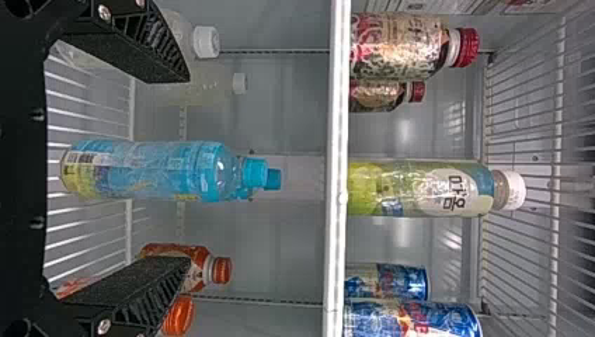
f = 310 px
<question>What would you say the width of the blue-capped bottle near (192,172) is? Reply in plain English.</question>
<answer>I'd put it at 0.058 m.</answer>
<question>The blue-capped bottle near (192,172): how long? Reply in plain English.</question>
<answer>Approximately 0.207 m.</answer>
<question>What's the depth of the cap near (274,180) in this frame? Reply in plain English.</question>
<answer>0.429 m.</answer>
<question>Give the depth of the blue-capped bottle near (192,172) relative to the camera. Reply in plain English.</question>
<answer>About 0.296 m.</answer>
